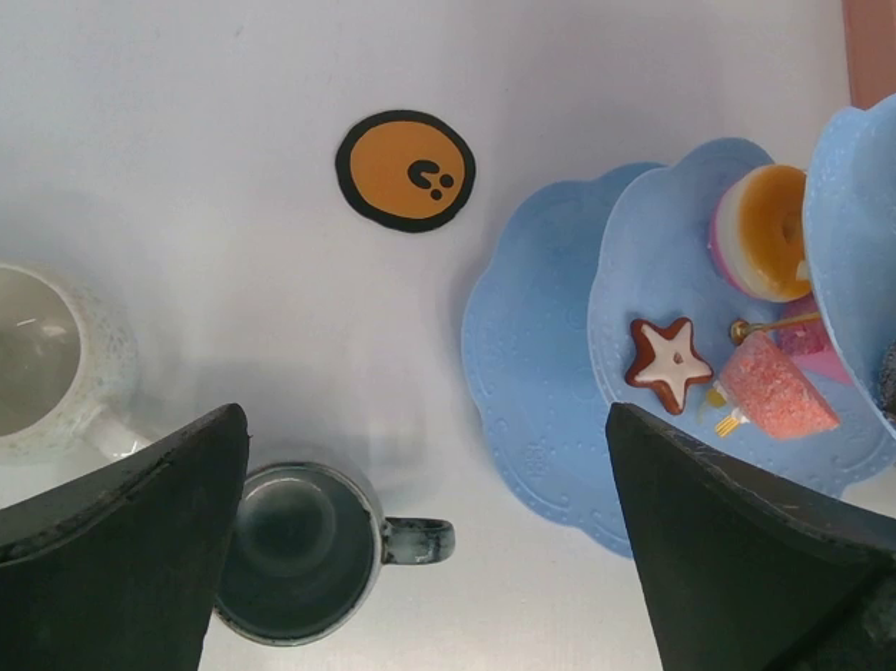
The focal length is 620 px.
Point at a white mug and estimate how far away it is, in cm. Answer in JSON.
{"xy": [3, 349], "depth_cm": 31.5}
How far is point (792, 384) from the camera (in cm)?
27.0
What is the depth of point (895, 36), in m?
0.50
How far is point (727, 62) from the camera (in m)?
0.48
